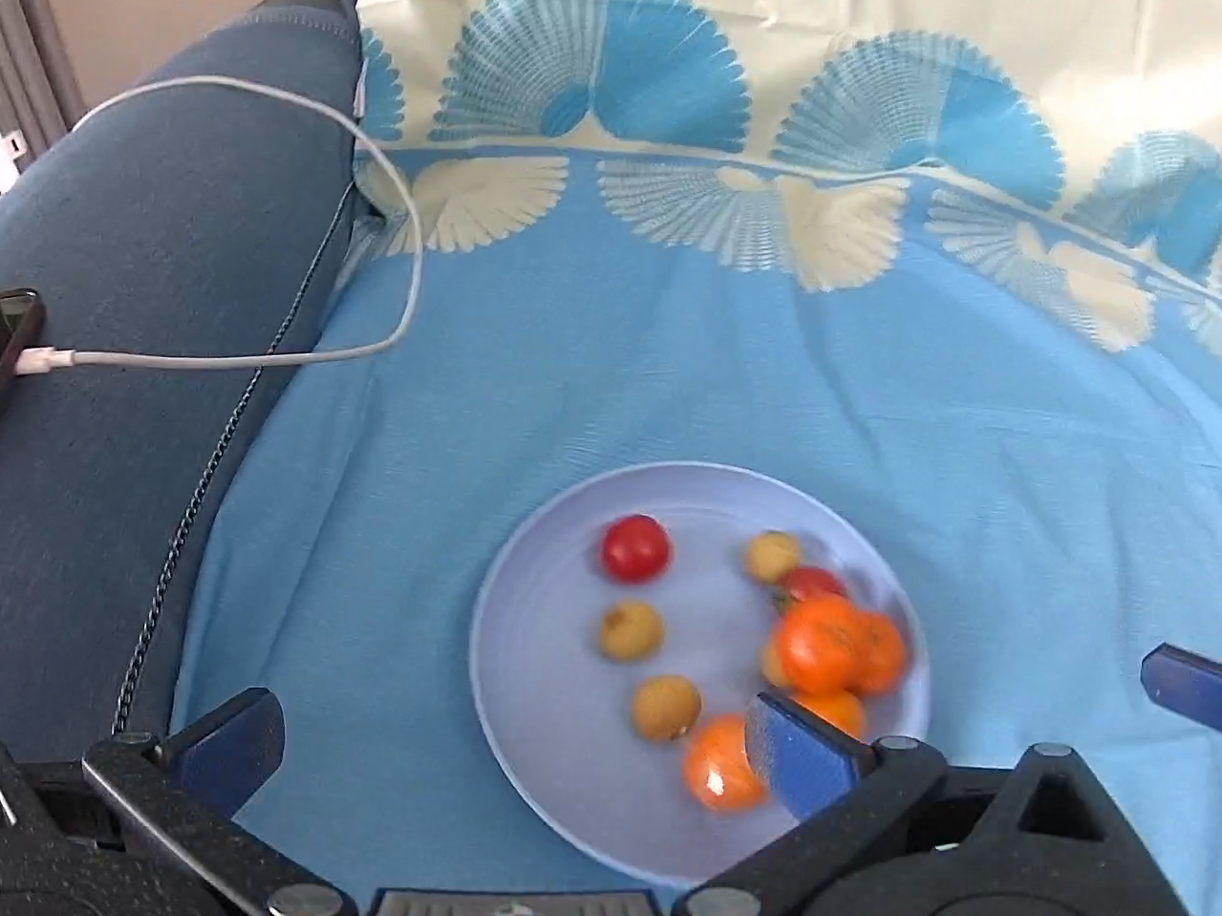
Question: Printing this photo line by line beginning at the top, would the red tomato near [636, 547] start printing later than the orange near [717, 772]?
(A) no (B) yes
Answer: (A) no

Question: Which has less clearance from the photo's bottom edge, the red tomato near [636, 547] or the orange near [717, 772]?
(A) the red tomato (B) the orange
Answer: (B) the orange

